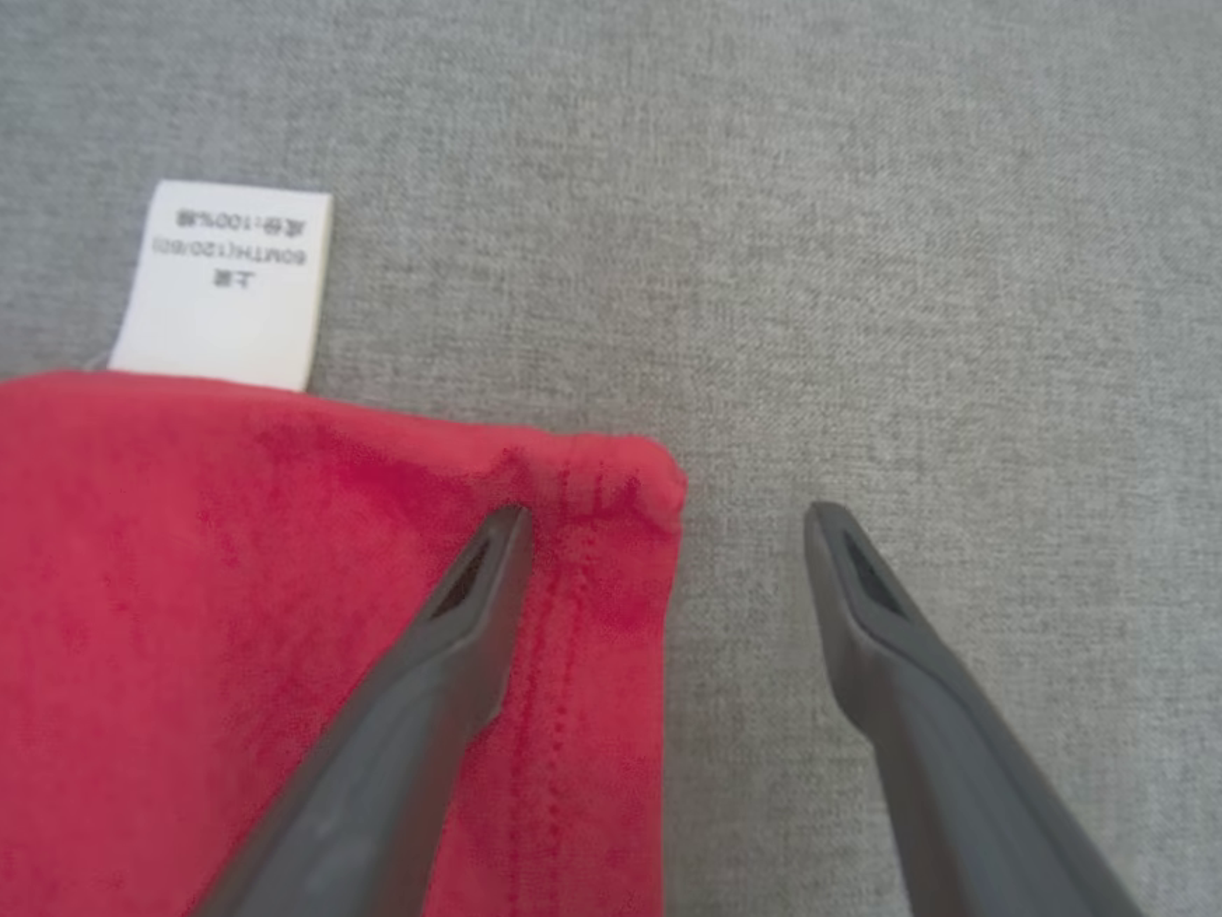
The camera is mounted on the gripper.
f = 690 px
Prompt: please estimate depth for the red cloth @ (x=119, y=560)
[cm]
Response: Looks like 9.8 centimetres.

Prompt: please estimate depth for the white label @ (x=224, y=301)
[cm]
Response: Looks like 10.0 centimetres.

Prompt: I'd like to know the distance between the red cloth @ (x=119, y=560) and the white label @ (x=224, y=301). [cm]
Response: Looks like 4.1 centimetres.

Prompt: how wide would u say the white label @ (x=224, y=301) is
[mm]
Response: Something like 27 millimetres.

